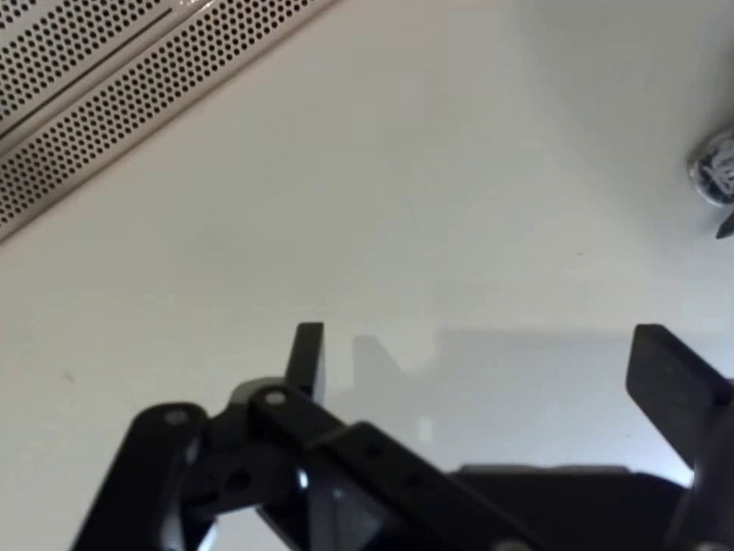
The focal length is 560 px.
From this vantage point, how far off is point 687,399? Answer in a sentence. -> Its depth is about 13.0 cm.
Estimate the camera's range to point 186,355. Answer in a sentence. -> Point 186,355 sits about 19.5 cm away.
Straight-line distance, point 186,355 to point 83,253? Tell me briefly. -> Just about 4.7 cm.
